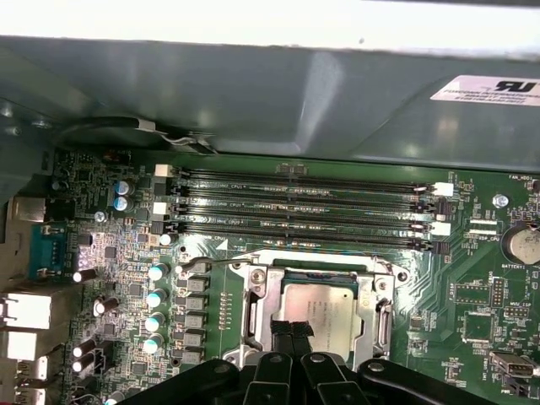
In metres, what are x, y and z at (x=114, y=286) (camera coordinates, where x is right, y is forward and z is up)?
(-0.091, 0.194, -0.047)

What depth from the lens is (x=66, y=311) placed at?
0.181 meters

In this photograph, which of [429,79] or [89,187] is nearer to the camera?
[429,79]

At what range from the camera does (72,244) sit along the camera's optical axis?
0.196 metres

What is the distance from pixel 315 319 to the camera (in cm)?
18.3

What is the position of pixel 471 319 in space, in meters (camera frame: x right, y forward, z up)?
(0.114, 0.188, -0.064)

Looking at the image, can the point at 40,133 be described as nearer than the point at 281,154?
Yes

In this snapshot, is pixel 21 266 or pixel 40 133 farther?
pixel 21 266

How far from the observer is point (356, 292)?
0.601 ft

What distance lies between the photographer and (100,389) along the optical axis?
19.5cm

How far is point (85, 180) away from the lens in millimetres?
195

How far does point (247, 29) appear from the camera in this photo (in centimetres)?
4.3

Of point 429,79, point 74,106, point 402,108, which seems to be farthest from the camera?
point 74,106

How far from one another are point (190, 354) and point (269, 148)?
12.4 cm

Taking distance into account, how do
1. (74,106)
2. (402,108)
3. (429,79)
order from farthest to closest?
1. (74,106)
2. (402,108)
3. (429,79)

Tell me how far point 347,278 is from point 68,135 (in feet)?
0.497

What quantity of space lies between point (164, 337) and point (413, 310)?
0.144m

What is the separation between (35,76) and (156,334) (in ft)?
0.483

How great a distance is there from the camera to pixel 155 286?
0.636 feet

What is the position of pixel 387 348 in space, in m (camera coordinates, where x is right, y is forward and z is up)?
(0.065, 0.184, -0.079)

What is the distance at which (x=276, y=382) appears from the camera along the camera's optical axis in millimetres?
93

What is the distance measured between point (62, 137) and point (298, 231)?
12.3 cm

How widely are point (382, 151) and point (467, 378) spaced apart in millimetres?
139
